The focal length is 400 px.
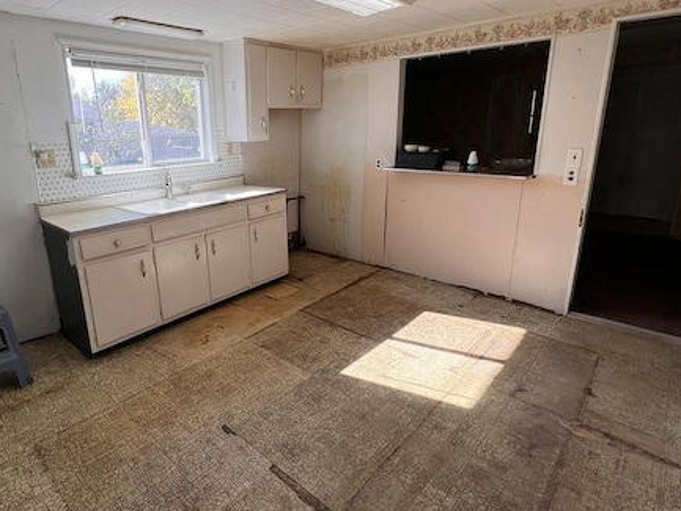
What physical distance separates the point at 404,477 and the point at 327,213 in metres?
3.07

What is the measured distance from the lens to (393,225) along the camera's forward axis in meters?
4.08

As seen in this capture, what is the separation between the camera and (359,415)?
2.18m

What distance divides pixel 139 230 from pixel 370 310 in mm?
1885

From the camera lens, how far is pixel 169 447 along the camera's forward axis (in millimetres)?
1880

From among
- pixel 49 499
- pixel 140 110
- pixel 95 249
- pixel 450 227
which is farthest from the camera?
pixel 450 227

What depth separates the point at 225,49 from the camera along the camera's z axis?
3.39m

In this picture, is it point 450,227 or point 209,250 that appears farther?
point 450,227

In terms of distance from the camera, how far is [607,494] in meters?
1.86

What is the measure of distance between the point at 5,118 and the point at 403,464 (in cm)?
307

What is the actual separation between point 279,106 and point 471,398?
292 cm

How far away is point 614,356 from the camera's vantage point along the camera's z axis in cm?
288

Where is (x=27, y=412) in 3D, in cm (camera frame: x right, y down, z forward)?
(-170, 85, 201)

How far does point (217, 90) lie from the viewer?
3.48 m

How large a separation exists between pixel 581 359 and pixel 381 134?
239 centimetres

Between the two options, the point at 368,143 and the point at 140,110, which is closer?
the point at 140,110

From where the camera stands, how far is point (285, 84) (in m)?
3.69

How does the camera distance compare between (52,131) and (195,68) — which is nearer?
(52,131)

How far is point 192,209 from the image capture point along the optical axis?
2.84 meters

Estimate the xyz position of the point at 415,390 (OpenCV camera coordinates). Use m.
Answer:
(0.40, 0.75, 2.41)

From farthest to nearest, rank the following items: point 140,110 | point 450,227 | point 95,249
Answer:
point 450,227 → point 140,110 → point 95,249

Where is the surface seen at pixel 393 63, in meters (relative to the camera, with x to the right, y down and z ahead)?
(0.46, -1.78, 3.62)

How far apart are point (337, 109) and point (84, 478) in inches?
143
